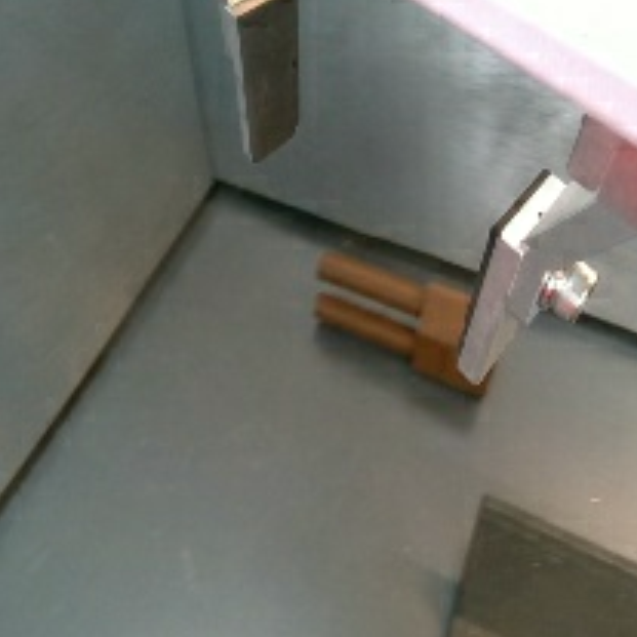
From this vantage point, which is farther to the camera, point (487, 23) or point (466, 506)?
point (466, 506)

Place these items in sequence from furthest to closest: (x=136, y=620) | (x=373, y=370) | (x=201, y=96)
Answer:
1. (x=201, y=96)
2. (x=373, y=370)
3. (x=136, y=620)

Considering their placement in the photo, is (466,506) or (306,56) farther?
(306,56)

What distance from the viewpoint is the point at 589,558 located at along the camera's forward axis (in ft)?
0.587

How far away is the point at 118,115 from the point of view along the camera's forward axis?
0.292 m

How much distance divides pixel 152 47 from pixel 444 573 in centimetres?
29.0

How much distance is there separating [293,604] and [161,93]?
24.6cm

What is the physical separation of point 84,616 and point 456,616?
0.520ft

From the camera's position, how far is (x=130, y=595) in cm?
21.1

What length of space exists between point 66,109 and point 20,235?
2.43 inches

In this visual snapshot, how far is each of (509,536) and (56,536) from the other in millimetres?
201

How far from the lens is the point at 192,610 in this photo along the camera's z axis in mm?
207

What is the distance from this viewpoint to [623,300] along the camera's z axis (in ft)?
0.869

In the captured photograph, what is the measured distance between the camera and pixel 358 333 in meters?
0.268

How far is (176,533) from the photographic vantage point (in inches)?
8.82

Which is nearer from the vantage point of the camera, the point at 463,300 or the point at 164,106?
the point at 463,300

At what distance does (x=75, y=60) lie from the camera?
0.912 ft

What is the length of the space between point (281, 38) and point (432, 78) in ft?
0.528

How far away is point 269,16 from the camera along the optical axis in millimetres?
152

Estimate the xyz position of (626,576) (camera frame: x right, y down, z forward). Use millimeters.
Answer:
(116, 73, 176)

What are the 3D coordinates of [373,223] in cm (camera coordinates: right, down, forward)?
(3.5, -4.5, 30.4)

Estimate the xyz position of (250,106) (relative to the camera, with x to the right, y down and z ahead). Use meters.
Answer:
(-0.023, -0.054, 0.164)

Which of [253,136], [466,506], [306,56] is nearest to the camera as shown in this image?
[253,136]
